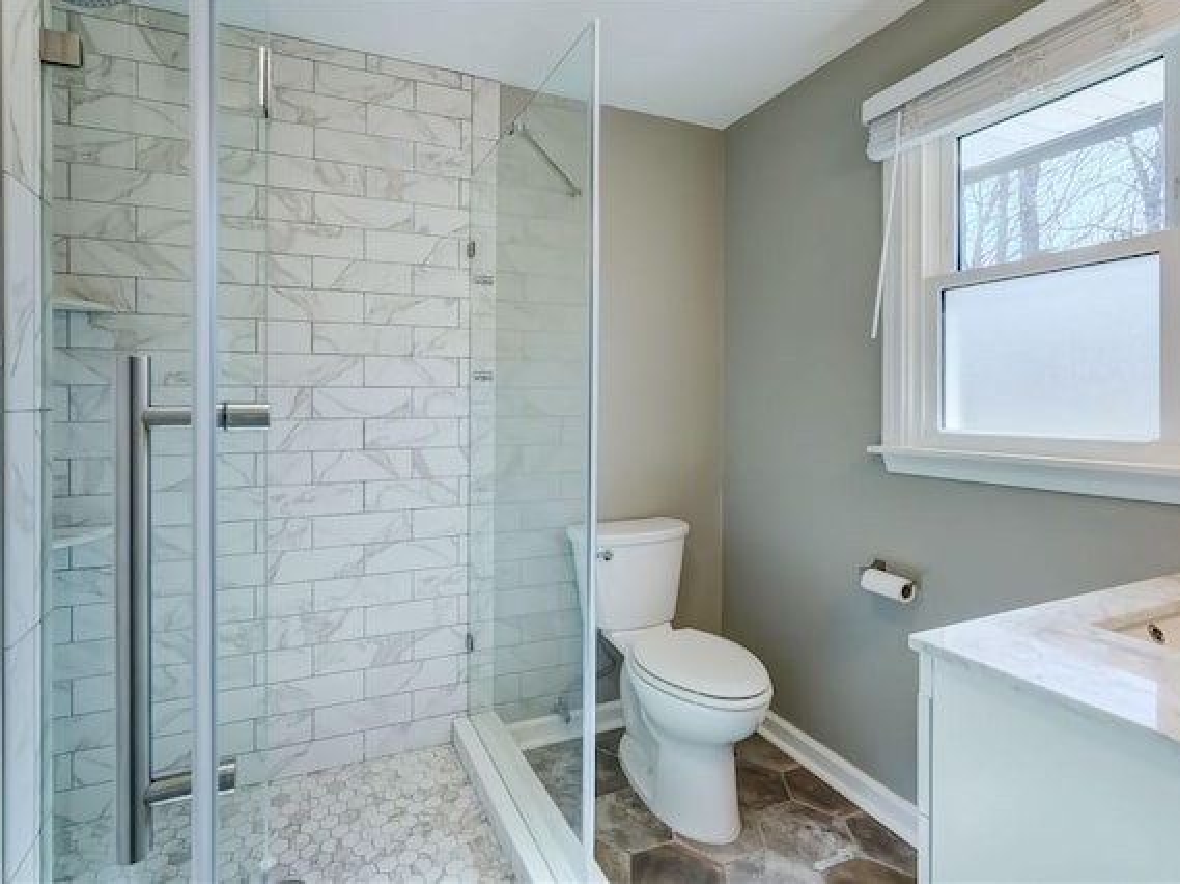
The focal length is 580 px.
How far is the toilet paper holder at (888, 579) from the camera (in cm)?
165.5
